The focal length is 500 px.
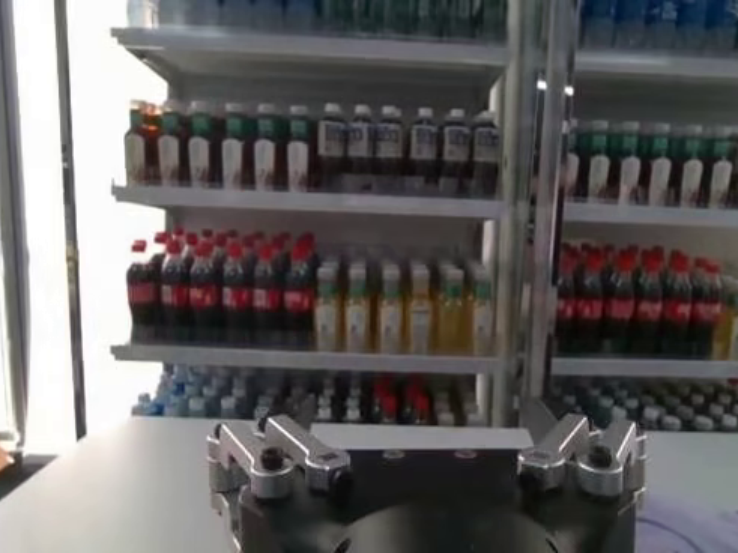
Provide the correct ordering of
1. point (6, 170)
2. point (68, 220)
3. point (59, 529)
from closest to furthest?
point (59, 529), point (68, 220), point (6, 170)

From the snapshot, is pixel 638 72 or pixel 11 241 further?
pixel 11 241

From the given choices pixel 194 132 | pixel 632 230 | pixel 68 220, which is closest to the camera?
pixel 68 220

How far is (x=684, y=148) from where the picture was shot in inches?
44.58

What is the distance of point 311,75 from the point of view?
130.7cm

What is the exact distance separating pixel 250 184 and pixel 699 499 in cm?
101.6

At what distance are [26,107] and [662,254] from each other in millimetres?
2059

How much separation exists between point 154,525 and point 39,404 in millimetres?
1805

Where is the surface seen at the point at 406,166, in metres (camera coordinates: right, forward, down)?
(0.089, 1.158, -0.259)

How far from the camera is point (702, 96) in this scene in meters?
1.28

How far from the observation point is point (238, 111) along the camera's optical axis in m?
1.14

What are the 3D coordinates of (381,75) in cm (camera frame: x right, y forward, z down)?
(3.1, 126.3, -51.2)

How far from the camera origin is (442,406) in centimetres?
123.2

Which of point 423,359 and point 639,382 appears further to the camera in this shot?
point 639,382

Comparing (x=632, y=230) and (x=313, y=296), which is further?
(x=632, y=230)

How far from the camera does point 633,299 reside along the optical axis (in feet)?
3.73

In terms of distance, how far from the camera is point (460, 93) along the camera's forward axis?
1342 mm

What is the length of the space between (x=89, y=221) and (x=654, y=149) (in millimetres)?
1736

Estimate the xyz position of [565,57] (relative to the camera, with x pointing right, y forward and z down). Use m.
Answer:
(0.398, 0.977, -0.442)

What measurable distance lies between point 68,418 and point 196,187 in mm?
1294

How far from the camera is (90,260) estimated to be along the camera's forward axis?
68.95 inches

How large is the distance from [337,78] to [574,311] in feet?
2.77

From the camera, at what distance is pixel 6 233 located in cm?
177.0
